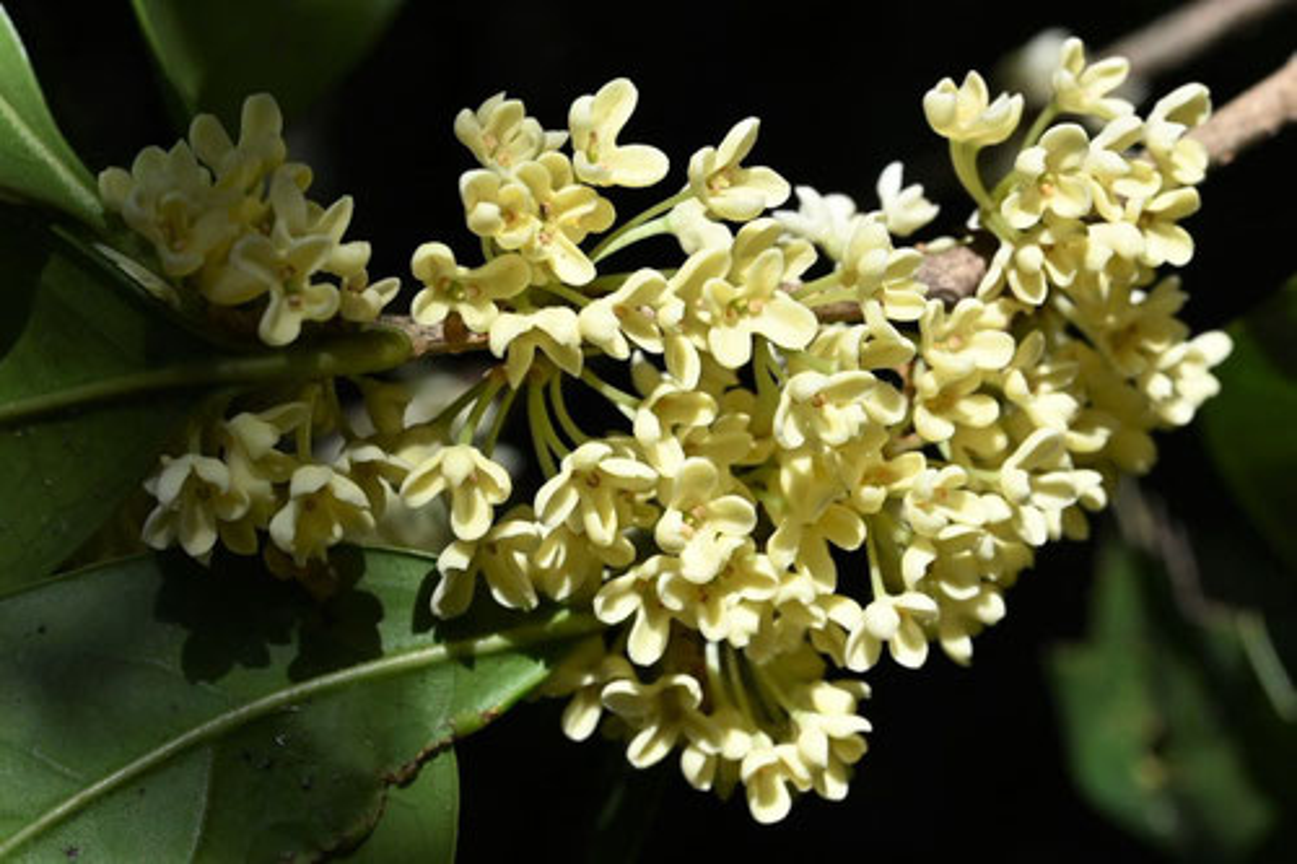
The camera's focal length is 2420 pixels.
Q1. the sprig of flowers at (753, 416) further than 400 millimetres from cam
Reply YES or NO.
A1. NO.

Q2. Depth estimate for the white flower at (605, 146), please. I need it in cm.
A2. 16.2

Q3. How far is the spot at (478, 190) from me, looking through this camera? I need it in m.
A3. 0.157

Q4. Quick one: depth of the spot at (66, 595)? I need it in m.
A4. 0.164

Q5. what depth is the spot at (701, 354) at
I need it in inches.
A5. 6.5

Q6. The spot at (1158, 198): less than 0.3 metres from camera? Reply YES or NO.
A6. YES.

